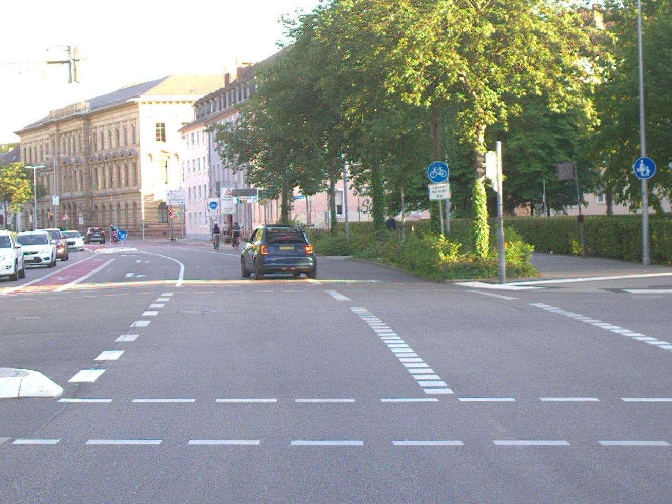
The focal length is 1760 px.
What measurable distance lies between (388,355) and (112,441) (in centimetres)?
828

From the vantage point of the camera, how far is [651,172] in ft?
156

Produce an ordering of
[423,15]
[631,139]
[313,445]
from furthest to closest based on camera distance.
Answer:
[631,139]
[423,15]
[313,445]

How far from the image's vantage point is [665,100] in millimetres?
53071

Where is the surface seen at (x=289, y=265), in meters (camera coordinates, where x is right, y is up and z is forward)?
(-1.25, -0.35, 47.35)

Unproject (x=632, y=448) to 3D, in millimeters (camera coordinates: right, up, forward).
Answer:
(2025, -1333, 12067)

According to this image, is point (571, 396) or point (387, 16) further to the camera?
point (387, 16)

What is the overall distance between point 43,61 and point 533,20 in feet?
37.9

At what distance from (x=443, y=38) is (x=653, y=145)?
13.4 metres

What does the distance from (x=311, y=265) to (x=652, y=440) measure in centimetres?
3504

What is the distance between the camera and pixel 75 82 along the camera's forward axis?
41534 mm

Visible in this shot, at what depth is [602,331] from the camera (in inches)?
940

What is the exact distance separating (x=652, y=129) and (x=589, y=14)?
1185cm

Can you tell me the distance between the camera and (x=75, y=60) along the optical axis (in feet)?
136

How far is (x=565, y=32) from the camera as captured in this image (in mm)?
41769

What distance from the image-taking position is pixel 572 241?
61.0 m

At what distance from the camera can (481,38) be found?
148 feet

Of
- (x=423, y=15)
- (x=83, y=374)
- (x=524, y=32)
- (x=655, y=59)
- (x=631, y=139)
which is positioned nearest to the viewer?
(x=83, y=374)

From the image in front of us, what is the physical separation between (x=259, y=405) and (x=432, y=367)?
415cm

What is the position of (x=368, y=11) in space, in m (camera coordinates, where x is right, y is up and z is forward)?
(0.82, 5.96, 43.78)

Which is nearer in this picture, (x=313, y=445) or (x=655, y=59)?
(x=313, y=445)

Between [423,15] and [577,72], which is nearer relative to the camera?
[423,15]

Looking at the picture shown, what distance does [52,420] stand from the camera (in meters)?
13.7
